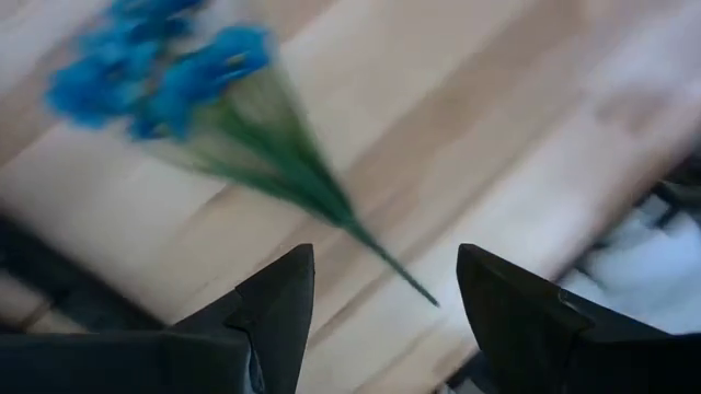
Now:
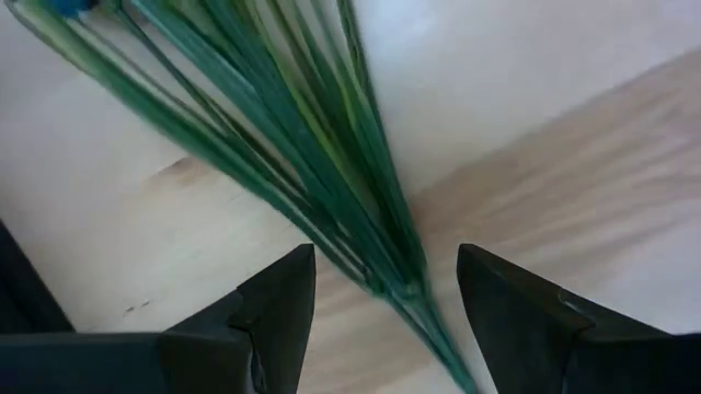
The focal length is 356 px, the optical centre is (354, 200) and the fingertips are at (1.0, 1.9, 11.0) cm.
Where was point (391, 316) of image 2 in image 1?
[345, 236]
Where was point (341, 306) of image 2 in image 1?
[319, 241]
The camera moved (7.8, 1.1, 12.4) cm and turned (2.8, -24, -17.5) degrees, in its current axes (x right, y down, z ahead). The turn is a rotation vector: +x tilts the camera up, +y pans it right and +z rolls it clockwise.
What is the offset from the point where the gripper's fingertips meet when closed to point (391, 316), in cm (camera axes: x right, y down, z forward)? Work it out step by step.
Same point in image 1: (345, 236)
Lens distortion: small
Corrected for the turn = (345, 236) rotated by (-2.8, 24, 17.5) degrees = (485, 276)
Shift in x = 485 - 391 = 94 px
Pixels from centre = 485 - 354 = 131 px
Depth = (focal length * move right - pixels from centre * move ahead) / shift = (356 * 7.8 - 131 * 12.4) / 94 = (2776.8 - 1624.4) / 94 = 1152.4 / 94 = 12.3 cm
Right of the camera = (x - centre x) * depth / focal length = (391 - 354) * 12.3 / 356 = 1.3 cm
Down from the camera = (y - centre y) * depth / focal length = (316 - 200) * 12.3 / 356 = 4.0 cm
From the fingertips = (right, down, depth) - fingertips = (1.3, 4.0, 12.3) - (1.0, 1.9, 11.0) = (0.3, 2.1, 1.3) cm
Between the fingers? no
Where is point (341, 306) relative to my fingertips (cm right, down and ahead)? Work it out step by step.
Same point in image 1: (319, 241)
Lens distortion: small
Corrected for the turn = (319, 241) rotated by (-2.8, 24, 17.5) degrees = (456, 271)
Shift in x = 456 - 341 = 115 px
Pixels from centre = 456 - 354 = 102 px
Depth = (focal length * move right - pixels from centre * move ahead) / shift = (356 * 7.8 - 102 * 12.4) / 115 = (2776.8 - 1264.8) / 115 = 1512 / 115 = 13.1 cm
Right of the camera = (x - centre x) * depth / focal length = (341 - 354) * 13.1 / 356 = -0.5 cm
Down from the camera = (y - centre y) * depth / focal length = (306 - 200) * 13.1 / 356 = 3.9 cm
From the fingertips = (right, down, depth) - fingertips = (-0.5, 3.9, 13.1) - (1.0, 1.9, 11.0) = (-1.5, 2.0, 2.1) cm
Between the fingers? no
